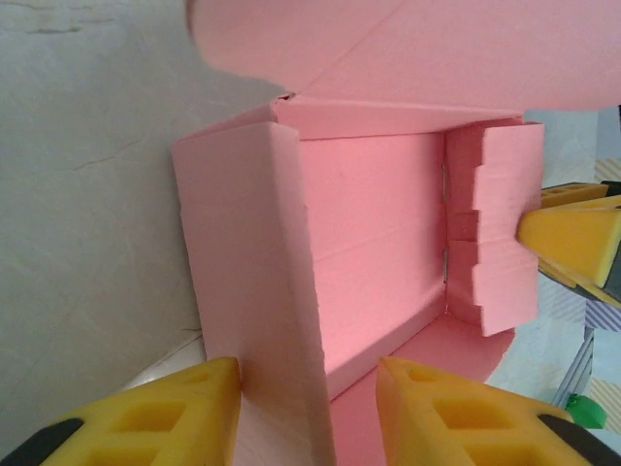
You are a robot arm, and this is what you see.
Q1. How far does the spot at pixel <245, 450> lie from the point of view of this shot?
A1. 10 centimetres.

Q2. How far does the paper box at <378, 243> lie from the point of view of this shot?
A2. 16 centimetres.

Q3. How far does the spot at pixel <163, 127> lie from the point of view of this shot?
A3. 10 centimetres.

Q4. How far does the spot at pixel <486, 161> lie from the point of view of this shot?
A4. 17 centimetres.

Q5. How far does the spot at pixel <207, 356> lie from the point of view of this shot?
A5. 10 centimetres.

